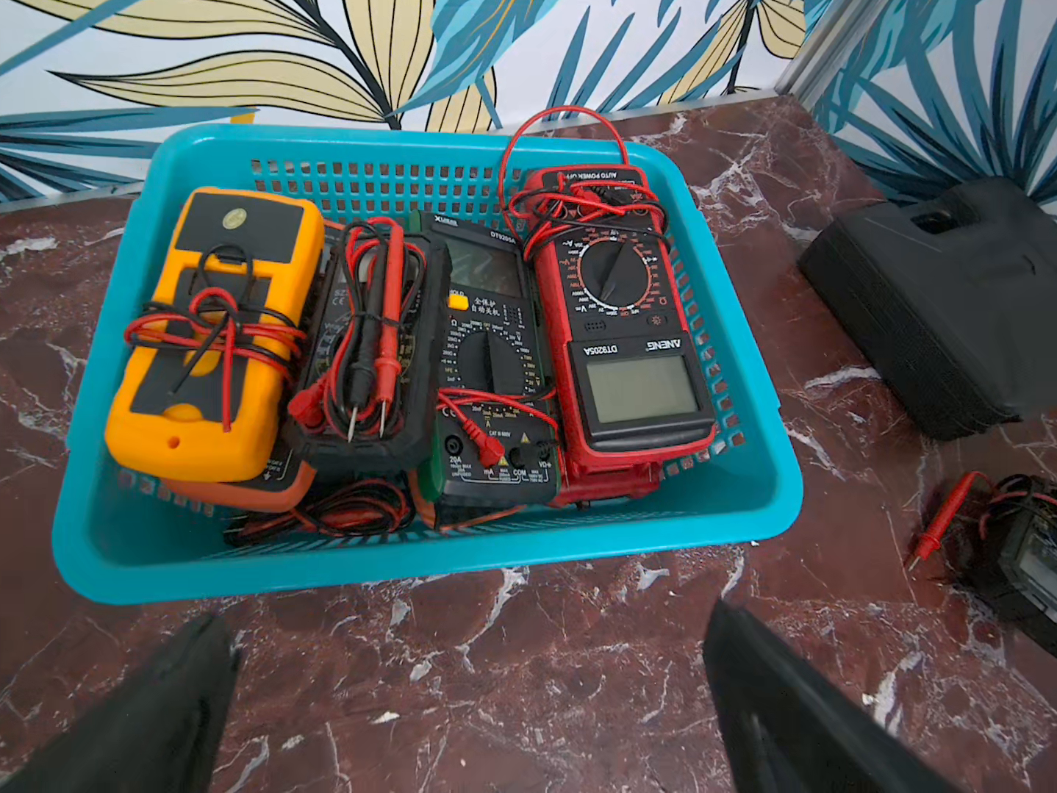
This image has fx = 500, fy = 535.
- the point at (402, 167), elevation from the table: 3.4 inches
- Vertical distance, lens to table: 13.3 inches
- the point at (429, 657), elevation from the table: 0.0 inches
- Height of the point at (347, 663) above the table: 0.0 inches
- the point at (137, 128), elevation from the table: 1.2 inches
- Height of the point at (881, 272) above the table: 2.3 inches
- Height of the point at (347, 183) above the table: 3.1 inches
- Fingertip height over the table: 9.1 inches
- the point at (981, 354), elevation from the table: 2.6 inches
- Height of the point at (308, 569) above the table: 4.2 inches
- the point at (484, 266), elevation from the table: 3.5 inches
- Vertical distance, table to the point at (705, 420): 3.6 inches
